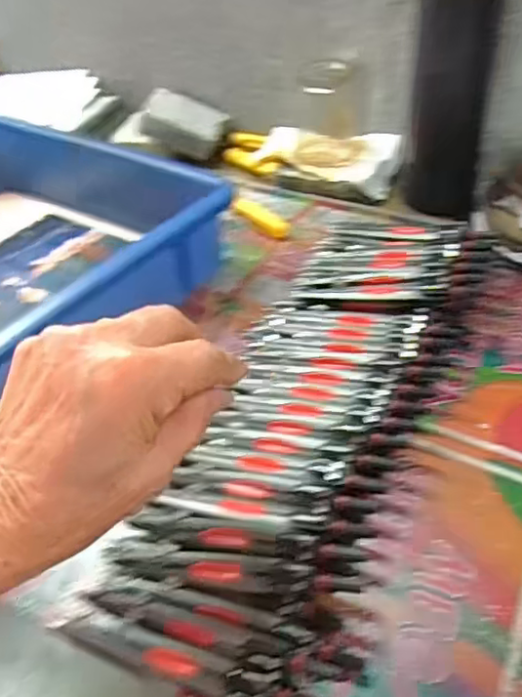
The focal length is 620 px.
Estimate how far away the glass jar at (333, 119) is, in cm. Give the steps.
Endpoints: (329, 58), (329, 168)
Real span ≈ 10.4 cm
Apparent span = 168 - 58 = 110 px
Distance from the camera = focal length * real span / apparent span = 620 * 10.4 / 110 = 58.6 cm
